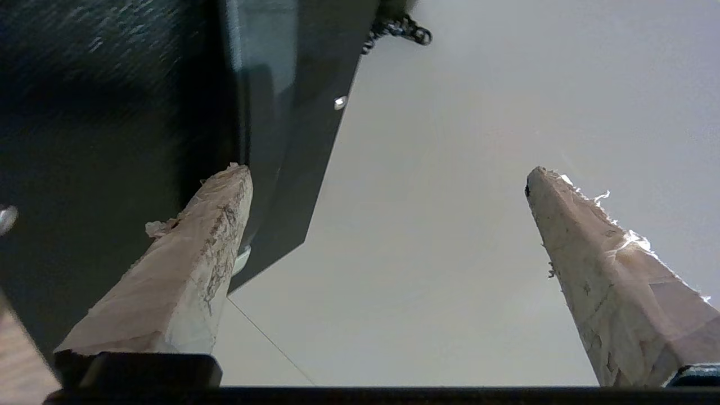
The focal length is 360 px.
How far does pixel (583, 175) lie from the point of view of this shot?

around 33.6 cm

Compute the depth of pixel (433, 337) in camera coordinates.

around 38.7 cm

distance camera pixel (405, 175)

around 39.6 cm

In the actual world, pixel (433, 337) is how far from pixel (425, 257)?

around 8.5 cm

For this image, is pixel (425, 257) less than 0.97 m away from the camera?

yes

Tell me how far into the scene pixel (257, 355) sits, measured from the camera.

around 45.1 cm

